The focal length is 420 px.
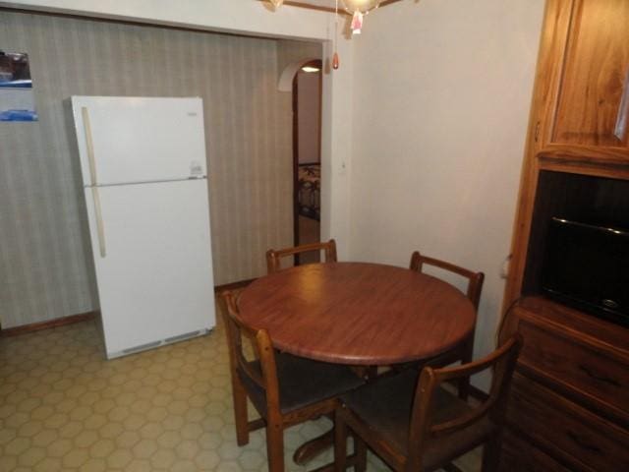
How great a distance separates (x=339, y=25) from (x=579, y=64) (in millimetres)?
1933

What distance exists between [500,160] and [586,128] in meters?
0.75

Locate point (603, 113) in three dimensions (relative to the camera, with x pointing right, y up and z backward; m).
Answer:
(0.91, 0.38, -1.33)

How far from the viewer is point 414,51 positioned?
8.30 ft

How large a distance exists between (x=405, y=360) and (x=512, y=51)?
155cm

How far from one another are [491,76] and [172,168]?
196cm

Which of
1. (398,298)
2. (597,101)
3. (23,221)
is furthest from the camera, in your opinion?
(23,221)

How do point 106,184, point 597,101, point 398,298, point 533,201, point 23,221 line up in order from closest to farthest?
point 597,101 → point 533,201 → point 398,298 → point 106,184 → point 23,221

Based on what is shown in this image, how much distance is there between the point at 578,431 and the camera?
149cm

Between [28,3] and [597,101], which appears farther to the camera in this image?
[28,3]

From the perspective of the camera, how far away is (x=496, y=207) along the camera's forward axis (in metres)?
2.19

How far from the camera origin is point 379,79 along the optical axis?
2.82m

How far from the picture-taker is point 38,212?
309cm

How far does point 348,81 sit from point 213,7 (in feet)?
3.37

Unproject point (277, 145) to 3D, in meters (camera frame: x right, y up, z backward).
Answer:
(-0.34, 0.85, -3.95)

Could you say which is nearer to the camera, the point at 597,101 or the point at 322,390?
the point at 597,101

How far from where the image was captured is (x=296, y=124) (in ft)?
13.2

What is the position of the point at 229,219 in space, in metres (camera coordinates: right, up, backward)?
(-0.77, 0.15, -3.86)

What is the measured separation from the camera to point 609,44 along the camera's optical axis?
50.6 inches

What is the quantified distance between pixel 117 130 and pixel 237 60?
1441mm

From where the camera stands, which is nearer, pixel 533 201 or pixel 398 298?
pixel 533 201

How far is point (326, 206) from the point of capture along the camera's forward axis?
129 inches

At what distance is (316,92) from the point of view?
7863 millimetres
